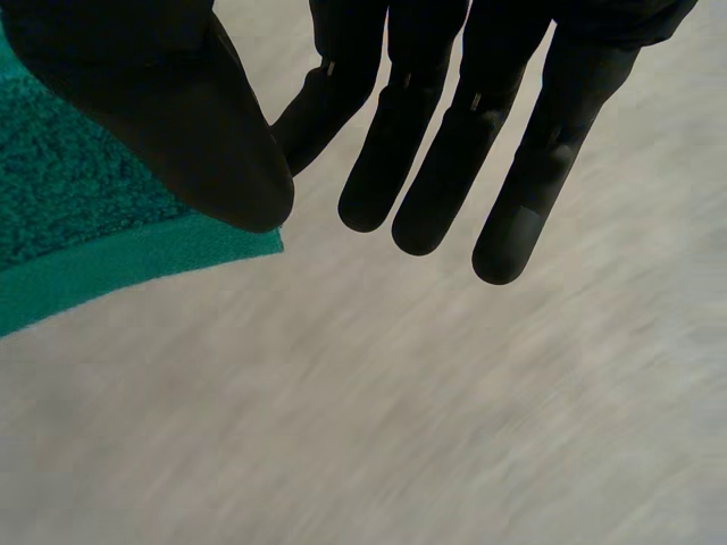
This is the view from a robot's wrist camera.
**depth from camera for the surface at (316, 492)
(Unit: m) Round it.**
approximately 0.50 m

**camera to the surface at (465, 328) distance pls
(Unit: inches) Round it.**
approximately 21 in

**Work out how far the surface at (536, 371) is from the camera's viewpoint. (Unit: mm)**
approximately 554 mm

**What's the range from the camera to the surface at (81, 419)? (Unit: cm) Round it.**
approximately 45 cm

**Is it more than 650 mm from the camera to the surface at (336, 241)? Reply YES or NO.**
NO

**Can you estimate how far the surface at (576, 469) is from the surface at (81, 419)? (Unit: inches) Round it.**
approximately 23 in

